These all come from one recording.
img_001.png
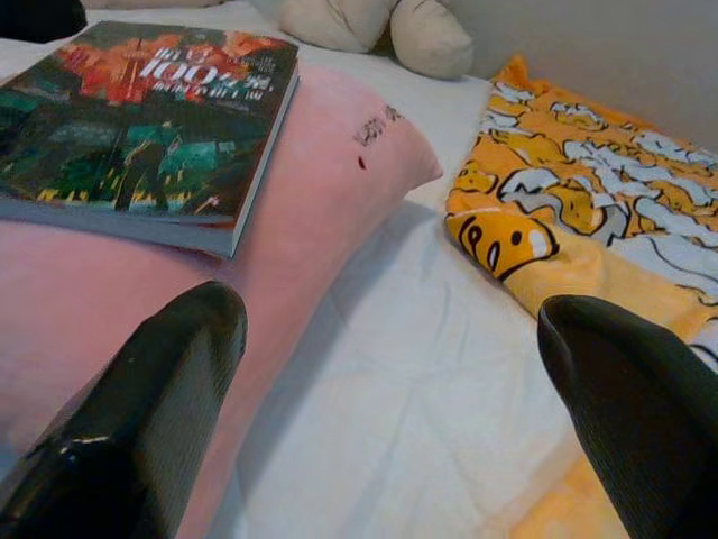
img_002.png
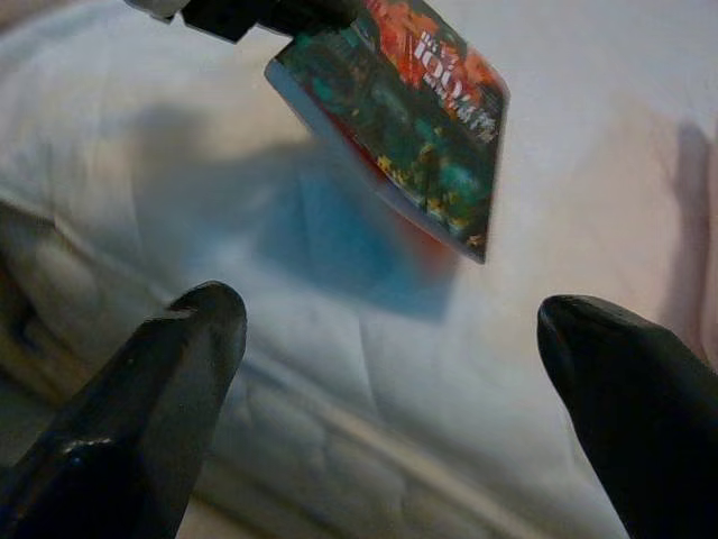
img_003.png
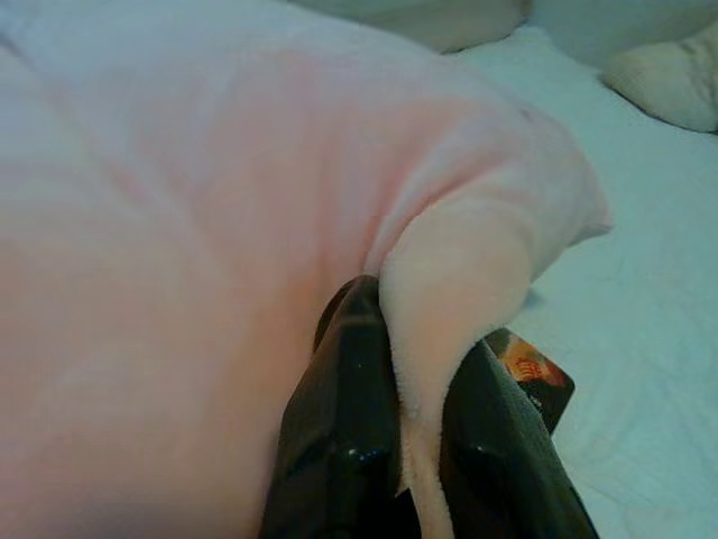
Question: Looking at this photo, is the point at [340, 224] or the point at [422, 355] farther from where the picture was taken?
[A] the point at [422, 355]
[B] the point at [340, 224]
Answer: [B] the point at [340, 224]

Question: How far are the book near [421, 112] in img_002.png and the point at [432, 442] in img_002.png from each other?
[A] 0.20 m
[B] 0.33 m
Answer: [A] 0.20 m

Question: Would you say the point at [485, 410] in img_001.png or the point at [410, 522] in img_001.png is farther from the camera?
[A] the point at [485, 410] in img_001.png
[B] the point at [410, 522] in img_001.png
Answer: [A] the point at [485, 410] in img_001.png

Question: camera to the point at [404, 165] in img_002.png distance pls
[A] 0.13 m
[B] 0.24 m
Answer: [B] 0.24 m

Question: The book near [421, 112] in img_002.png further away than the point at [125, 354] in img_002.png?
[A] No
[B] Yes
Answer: [B] Yes

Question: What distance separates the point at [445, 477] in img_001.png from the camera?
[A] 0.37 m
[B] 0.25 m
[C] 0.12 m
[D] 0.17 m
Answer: [B] 0.25 m

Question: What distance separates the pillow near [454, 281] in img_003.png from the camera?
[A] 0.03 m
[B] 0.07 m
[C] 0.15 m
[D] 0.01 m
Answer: [B] 0.07 m

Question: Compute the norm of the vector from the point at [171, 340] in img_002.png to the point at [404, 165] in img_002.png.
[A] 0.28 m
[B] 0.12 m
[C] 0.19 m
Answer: [C] 0.19 m

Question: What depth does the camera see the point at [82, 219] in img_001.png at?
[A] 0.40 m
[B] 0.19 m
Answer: [B] 0.19 m

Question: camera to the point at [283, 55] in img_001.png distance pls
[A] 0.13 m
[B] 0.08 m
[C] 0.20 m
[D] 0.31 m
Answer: [D] 0.31 m

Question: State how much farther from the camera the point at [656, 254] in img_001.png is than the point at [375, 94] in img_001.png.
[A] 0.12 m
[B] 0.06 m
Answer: [A] 0.12 m

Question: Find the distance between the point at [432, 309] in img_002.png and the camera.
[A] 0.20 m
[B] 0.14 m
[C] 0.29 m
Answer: [C] 0.29 m

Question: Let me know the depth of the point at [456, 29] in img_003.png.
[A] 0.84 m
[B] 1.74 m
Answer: [A] 0.84 m

